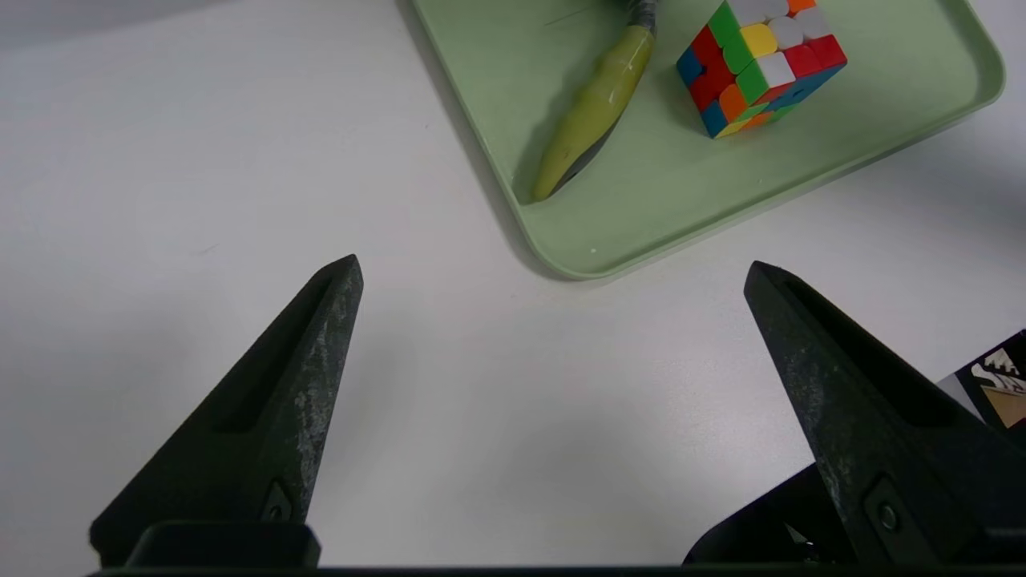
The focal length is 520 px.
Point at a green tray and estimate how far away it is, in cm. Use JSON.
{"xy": [641, 216], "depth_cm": 29.7}
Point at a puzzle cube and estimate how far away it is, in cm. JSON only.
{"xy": [757, 59], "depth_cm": 26.4}
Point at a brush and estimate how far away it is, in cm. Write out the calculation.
Pixel: (597, 105)
Opposite edges: (578, 92), (621, 116)
Apparent size = sqrt((621 - 578)^2 + (116 - 92)^2) = 49 px
True size: about 2.6 cm
Depth = focal length * true size / apparent size = 520 * 2.6 / 49 = 27.6 cm
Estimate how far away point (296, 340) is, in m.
0.09
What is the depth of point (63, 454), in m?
0.22
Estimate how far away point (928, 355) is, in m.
0.32
